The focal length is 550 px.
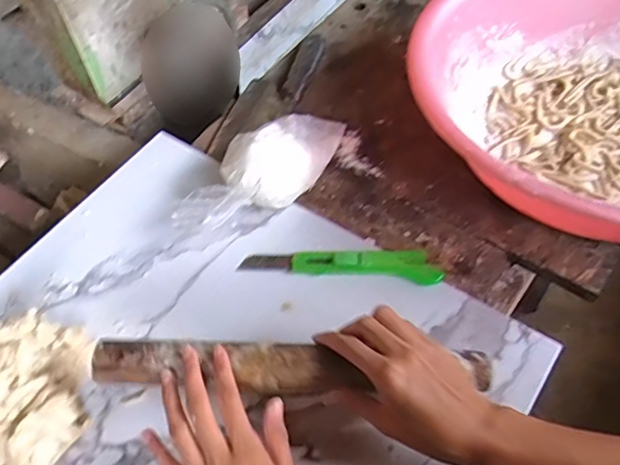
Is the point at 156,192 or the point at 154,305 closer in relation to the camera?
the point at 154,305

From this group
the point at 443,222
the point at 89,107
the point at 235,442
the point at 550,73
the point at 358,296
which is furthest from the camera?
the point at 89,107

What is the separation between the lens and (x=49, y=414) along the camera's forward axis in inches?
16.94

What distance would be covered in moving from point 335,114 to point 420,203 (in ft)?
0.563

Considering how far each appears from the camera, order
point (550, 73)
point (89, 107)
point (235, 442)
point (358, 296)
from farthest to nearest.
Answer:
1. point (89, 107)
2. point (550, 73)
3. point (358, 296)
4. point (235, 442)

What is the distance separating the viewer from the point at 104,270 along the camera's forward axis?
0.563 metres

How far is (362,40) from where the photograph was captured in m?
0.758

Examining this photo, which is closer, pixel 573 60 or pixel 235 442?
pixel 235 442

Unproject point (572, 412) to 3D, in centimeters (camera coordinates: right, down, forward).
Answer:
(73.8, 50.6, 161.8)

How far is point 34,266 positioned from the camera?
575 millimetres

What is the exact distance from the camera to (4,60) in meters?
1.527

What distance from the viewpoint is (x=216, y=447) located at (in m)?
0.377

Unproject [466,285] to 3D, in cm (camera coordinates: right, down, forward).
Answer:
(14.9, 5.1, 54.1)

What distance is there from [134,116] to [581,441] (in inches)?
34.03

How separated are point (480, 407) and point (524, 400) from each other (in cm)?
9.9

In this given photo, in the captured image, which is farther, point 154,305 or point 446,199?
point 446,199

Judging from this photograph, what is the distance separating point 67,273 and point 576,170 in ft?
1.769

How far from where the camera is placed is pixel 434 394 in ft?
1.266

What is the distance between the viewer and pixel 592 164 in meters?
0.589

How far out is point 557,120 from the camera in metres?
0.637

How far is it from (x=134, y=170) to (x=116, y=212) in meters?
0.061

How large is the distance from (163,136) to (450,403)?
1.493ft

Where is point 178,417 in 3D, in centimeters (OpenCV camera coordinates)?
(-9.3, 13.1, 39.0)
